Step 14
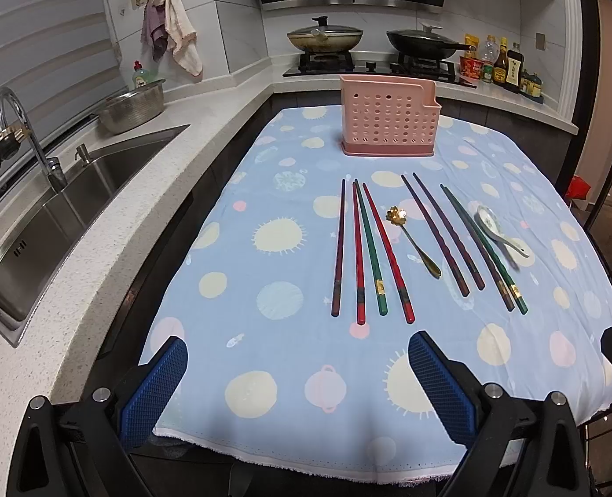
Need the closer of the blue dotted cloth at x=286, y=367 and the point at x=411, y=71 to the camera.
Of the blue dotted cloth at x=286, y=367 and the point at x=411, y=71, the lower depth value goes to the blue dotted cloth at x=286, y=367.

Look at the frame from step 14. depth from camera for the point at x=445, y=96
From the lens, the point at x=445, y=96 is about 735 mm away.

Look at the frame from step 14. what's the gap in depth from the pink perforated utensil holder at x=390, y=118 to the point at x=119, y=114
Behind the pink perforated utensil holder at x=390, y=118, at a greater camera distance, sits the point at x=119, y=114, by 191 mm.

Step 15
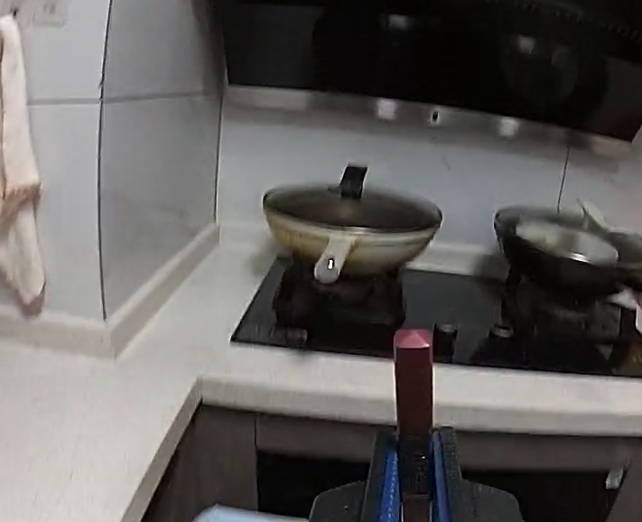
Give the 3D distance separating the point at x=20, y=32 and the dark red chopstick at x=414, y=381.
In the real scene, the point at x=20, y=32 and the dark red chopstick at x=414, y=381 are separated by 763 mm, point to point.

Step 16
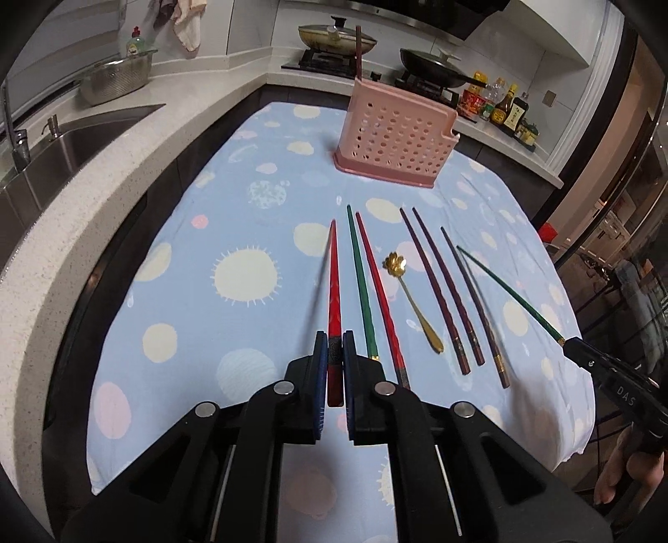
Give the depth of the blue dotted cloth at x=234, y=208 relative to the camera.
The distance between the lens and the blue dotted cloth at x=234, y=208 is 279 mm.

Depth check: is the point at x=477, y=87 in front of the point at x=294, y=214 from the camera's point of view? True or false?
False.

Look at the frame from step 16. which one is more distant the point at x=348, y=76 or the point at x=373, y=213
Between the point at x=348, y=76 and the point at x=373, y=213, the more distant from the lens is the point at x=348, y=76.

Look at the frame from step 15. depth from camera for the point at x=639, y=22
Looking through the camera, the point at x=639, y=22 is about 767 mm away.

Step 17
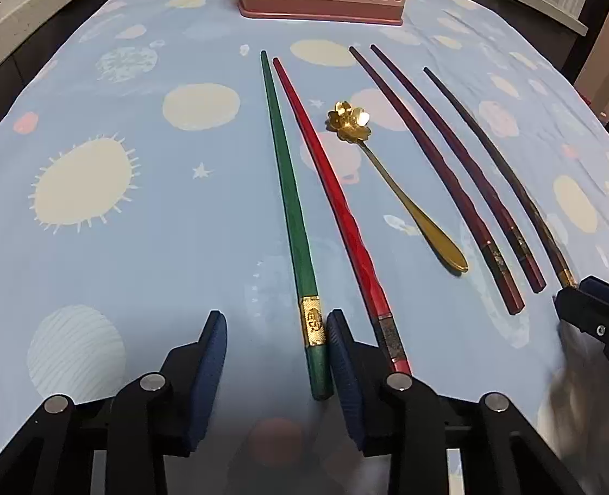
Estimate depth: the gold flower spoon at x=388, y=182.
From the look of it, the gold flower spoon at x=388, y=182 is 173 mm from the camera.

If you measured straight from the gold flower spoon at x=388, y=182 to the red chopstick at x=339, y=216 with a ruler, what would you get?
The distance of the gold flower spoon at x=388, y=182 from the red chopstick at x=339, y=216 is about 39 mm.

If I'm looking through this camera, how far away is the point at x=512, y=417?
From the viewpoint of this photo, the point at x=512, y=417 is 64 mm away.

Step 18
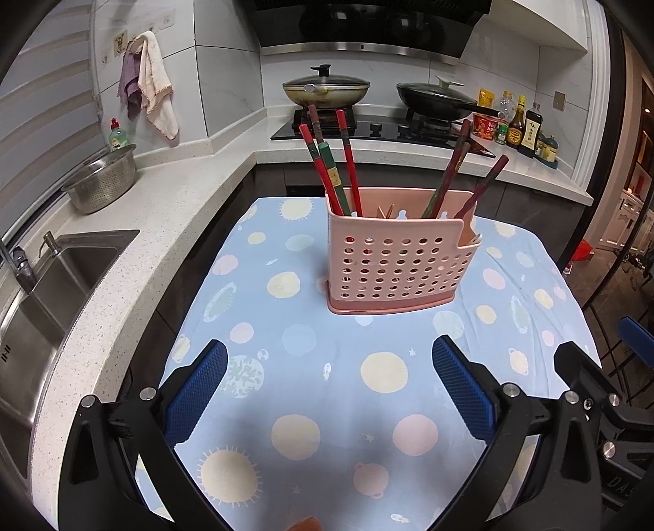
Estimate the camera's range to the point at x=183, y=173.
The camera sees the point at x=183, y=173 at a depth of 555 mm.

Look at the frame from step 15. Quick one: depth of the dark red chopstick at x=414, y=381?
The range from the camera to the dark red chopstick at x=414, y=381 is 101 mm.

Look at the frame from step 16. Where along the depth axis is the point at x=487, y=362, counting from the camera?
The camera sees the point at x=487, y=362 at a depth of 232 mm.

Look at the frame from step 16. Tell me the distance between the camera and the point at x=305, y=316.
Along the camera's viewing axis, the point at x=305, y=316 is 222 mm out.

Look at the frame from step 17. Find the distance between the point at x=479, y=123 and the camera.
The depth at the point at x=479, y=123 is 220 mm.

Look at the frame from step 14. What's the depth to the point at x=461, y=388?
Looking through the camera, the point at x=461, y=388 is about 67 mm away.

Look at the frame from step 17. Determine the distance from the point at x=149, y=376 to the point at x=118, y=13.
Taking depth into account, the point at x=149, y=376 and the point at x=118, y=13 are 387 mm apart.

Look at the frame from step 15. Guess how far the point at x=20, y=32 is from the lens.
The point at x=20, y=32 has a depth from the camera of 631 mm.

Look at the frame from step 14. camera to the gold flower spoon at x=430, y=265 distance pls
The depth at the gold flower spoon at x=430, y=265 is 286 mm.

